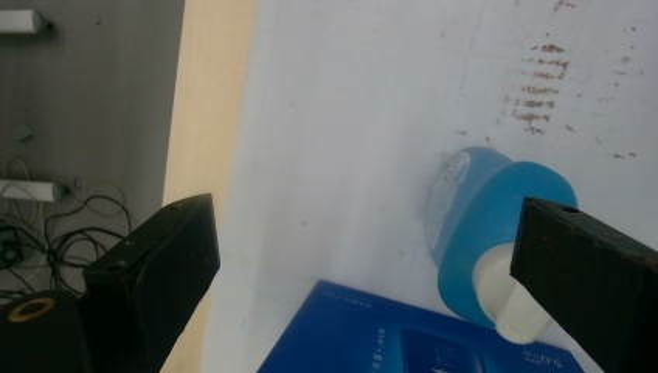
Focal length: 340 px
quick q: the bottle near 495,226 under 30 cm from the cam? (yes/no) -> yes
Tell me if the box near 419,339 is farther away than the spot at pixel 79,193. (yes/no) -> no
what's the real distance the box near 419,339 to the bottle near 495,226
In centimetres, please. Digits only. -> 15
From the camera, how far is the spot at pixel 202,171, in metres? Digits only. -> 0.34
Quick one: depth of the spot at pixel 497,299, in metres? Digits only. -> 0.13
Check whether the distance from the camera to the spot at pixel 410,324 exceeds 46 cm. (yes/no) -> no
